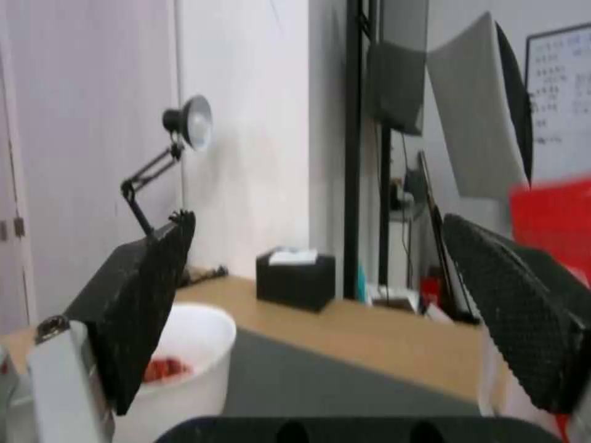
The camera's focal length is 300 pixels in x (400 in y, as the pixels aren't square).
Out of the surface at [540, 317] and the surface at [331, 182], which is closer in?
The surface at [540, 317].
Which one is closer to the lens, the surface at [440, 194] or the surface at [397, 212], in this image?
The surface at [397, 212].
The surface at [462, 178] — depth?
1835 mm.
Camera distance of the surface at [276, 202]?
971 mm.
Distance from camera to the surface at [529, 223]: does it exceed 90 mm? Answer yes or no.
Yes.
